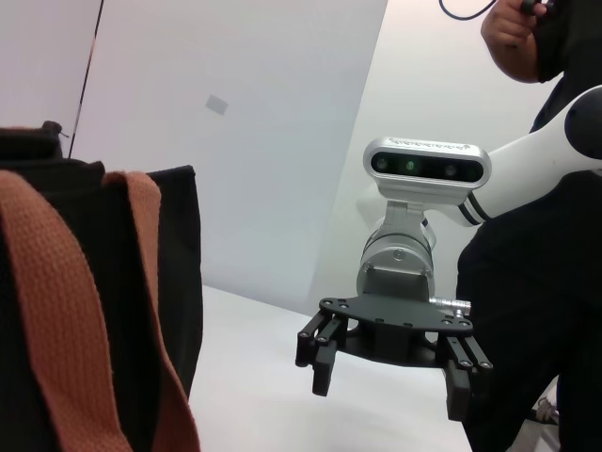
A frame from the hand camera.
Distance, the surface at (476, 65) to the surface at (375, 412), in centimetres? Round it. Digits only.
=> 126
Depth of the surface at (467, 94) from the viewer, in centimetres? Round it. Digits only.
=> 160
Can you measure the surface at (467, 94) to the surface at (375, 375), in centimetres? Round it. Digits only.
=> 114
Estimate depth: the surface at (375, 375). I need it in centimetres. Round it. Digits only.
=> 67
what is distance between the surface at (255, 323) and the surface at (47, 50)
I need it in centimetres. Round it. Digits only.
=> 44
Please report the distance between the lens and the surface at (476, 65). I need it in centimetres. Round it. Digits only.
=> 158
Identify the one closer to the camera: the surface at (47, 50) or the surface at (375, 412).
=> surface at (375, 412)
